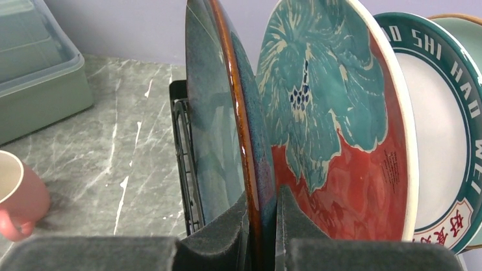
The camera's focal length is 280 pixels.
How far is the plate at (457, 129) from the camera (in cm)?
17.4
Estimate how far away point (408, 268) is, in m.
0.031
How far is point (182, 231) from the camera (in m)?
0.449
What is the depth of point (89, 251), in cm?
3.3
